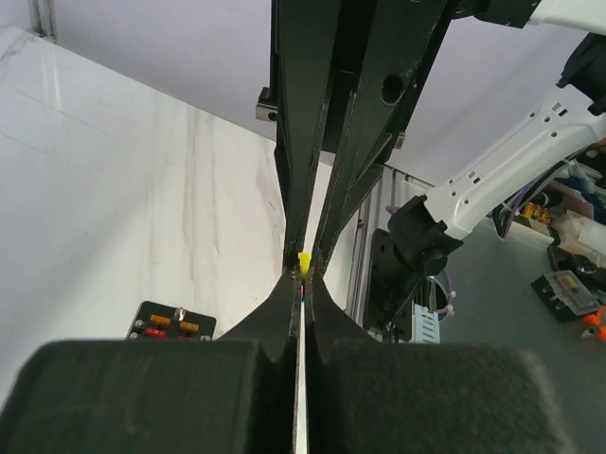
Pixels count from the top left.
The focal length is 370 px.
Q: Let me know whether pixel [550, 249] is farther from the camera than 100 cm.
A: No
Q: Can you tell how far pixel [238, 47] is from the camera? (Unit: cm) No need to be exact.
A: 67 cm
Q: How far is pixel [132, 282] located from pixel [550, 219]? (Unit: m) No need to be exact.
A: 0.89 m
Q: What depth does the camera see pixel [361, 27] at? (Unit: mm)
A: 136 mm
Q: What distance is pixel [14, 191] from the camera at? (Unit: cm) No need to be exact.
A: 46 cm
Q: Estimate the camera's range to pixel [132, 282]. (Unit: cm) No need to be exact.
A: 43 cm
